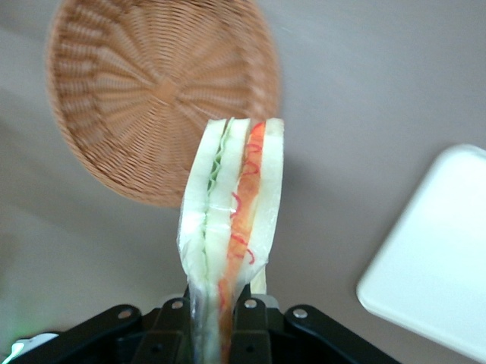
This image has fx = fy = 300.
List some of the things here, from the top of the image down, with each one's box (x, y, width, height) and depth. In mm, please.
1. brown wicker basket: [48, 0, 231, 206], 394 mm
2. white plastic tray: [357, 145, 129, 217], 418 mm

